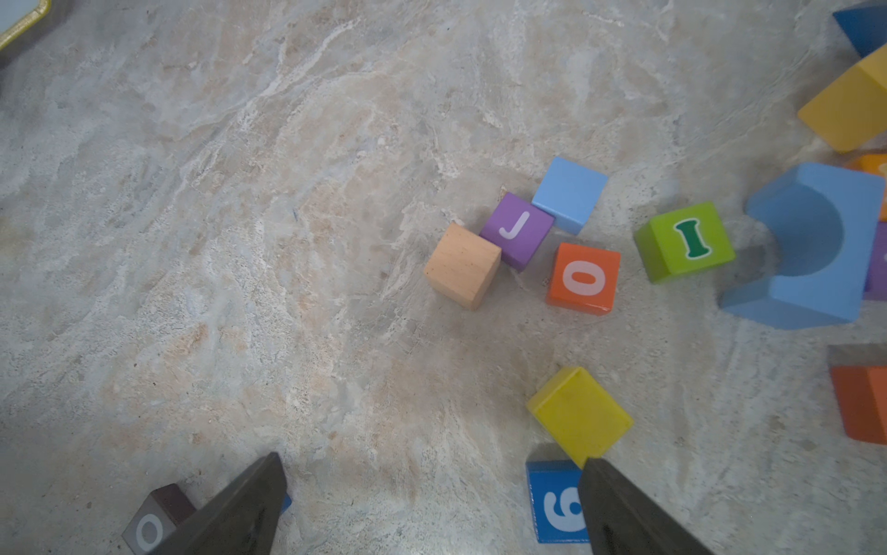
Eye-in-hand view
If the robot collected items in top-down order as shown in the photo, which of the plain yellow cube located at (577, 411) or the block located at (571, 188) would be collected earlier? Return JSON.
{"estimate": "the block"}
If the gripper ignored the item closer to the image's top edge, which of the plain yellow cube located at (577, 411) or the block located at (571, 188) would it pick? Return JSON.
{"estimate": "the plain yellow cube"}
